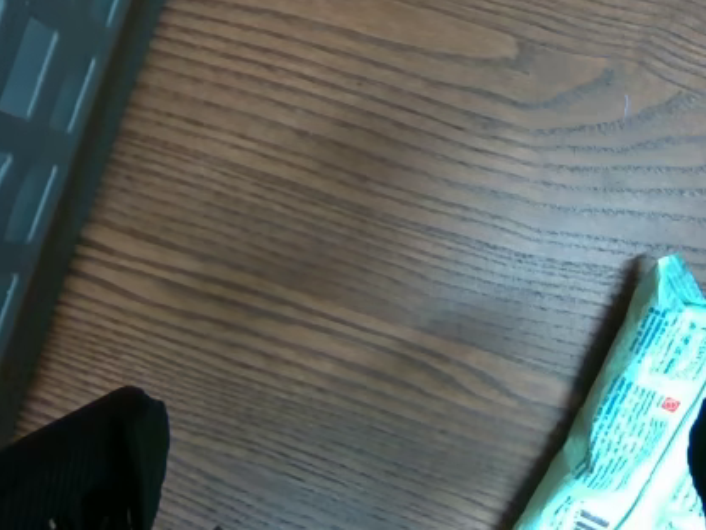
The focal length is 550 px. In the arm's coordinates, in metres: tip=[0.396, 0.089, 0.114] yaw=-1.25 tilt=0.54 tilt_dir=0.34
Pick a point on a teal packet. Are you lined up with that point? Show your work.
Teal packet: pixel (694, 350)
Where the gripper would land: (424, 339)
Gap right in the image ≈ 0.091 m
Gap up in the image ≈ 0.000 m
Image right, in the arm's axes = (cos(yaw), sin(yaw)) = (cos(-1.25), sin(-1.25)) = (0.315, -0.949)
Image up, in the arm's axes = (-sin(yaw), cos(yaw)) = (0.949, 0.315)
Move = gap right × image right + gap up × image up = 0.091 × (0.315, -0.949) + 0.000 × (0.949, 0.315) = (0.029, -0.086) m
New position = tip + move = (0.396, 0.089) + (0.029, -0.086) = (0.425, 0.003) m
Length of the move = √(0.029² + (-0.086)²) = 0.091 m
Lined up (within 0.02 m)? 0.091 ≥ 0.02, so no
